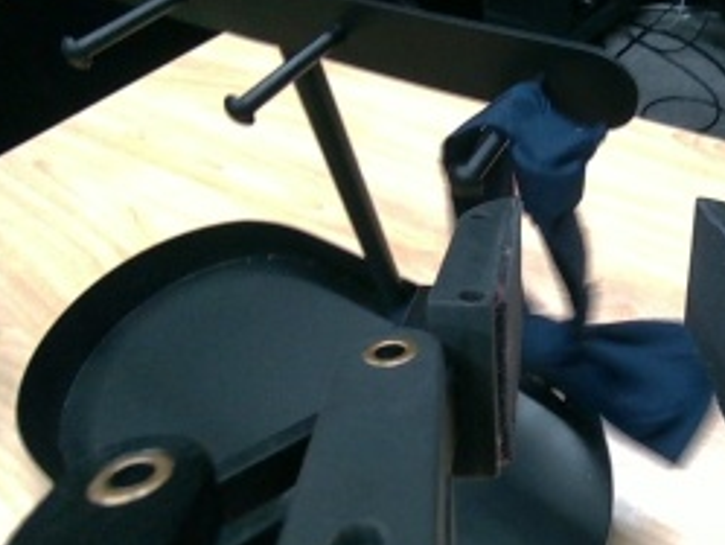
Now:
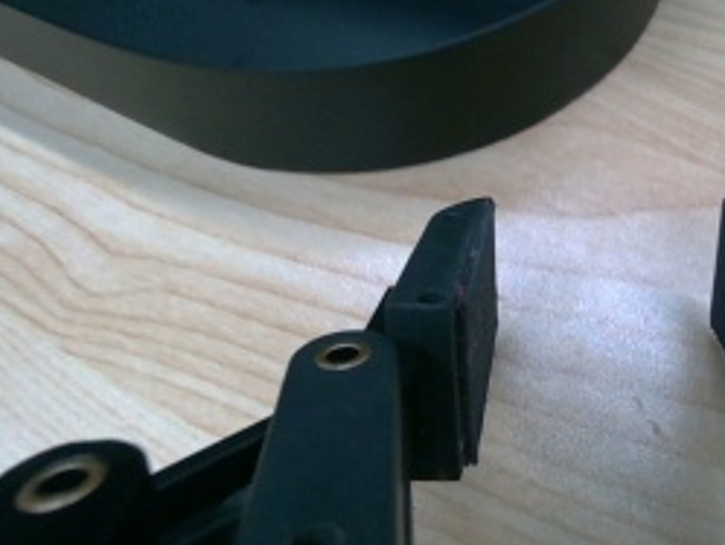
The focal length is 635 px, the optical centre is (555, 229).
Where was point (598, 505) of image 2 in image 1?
out of view
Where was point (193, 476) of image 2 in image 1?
on the gripper
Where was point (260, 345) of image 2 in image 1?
out of view
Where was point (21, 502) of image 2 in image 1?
on the gripper
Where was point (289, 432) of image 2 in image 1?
on the gripper
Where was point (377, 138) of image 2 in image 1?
out of view
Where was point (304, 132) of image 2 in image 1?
out of view
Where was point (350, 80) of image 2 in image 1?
out of view
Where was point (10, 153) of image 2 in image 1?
out of view
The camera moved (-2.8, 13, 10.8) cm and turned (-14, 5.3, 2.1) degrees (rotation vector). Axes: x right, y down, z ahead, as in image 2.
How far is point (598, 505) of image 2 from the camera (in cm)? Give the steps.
Match in image 1: out of view, so can't triangulate
Depth by eye ≈ 9.8 cm
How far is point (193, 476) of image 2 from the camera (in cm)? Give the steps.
Match in image 1: it moves with the camera, so can't triangulate
Depth by eye ≈ 6.1 cm
